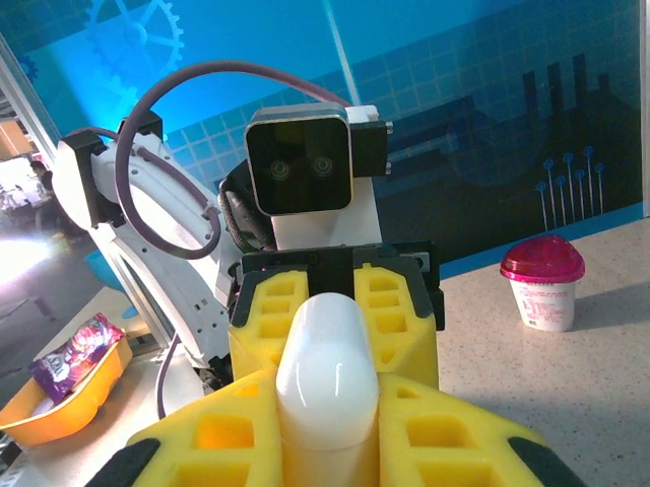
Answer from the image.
camera depth of the spot at <95, 18>: 634 mm
camera depth of the spot at <550, 264>: 500 mm
camera depth of the spot at <64, 45>: 647 mm
camera depth of the spot at <105, 367>: 744 mm
camera depth of the charging case at pixel <327, 375>: 73 mm
camera depth of the spot at <365, 130>: 168 mm
depth reading for the spot at <152, 372>: 773 mm
Distance (the charging case at pixel <327, 375>, the spot at <152, 372>): 809 mm
